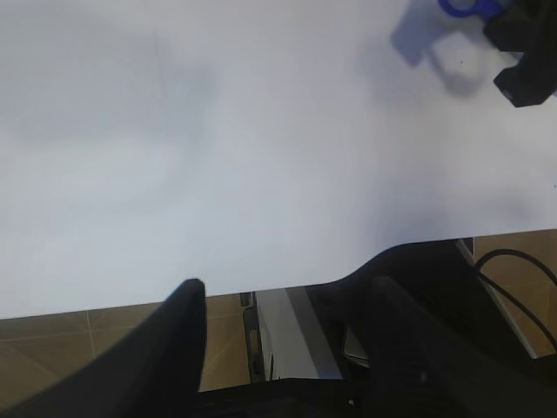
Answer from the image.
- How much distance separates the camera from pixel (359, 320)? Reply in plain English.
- The range from the camera to pixel (359, 320) is 68.7 cm.
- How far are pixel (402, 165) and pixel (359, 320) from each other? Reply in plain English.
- The Euclidean distance from pixel (402, 165) to pixel (359, 320) measures 43.6 cm.
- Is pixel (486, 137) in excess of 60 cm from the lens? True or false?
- false
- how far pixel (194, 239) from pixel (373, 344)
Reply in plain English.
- distance from pixel (194, 239) to pixel (373, 344) is roughly 21.3 cm
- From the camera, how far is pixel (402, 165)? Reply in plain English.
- The distance between the camera and pixel (402, 165) comes out to 31.4 cm.
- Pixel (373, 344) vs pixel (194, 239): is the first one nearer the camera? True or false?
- true
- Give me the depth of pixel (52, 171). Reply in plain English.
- The depth of pixel (52, 171) is 28.7 cm.
